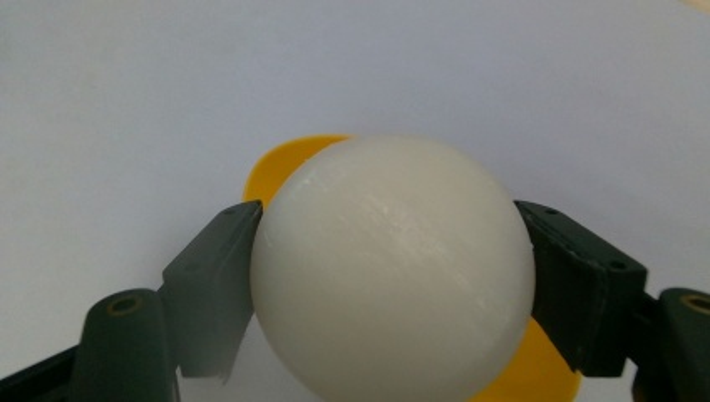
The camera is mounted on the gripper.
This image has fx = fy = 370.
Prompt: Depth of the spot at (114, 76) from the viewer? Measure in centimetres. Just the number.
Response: 23.7

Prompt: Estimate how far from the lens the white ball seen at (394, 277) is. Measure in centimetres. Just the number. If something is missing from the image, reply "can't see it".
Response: 7.1

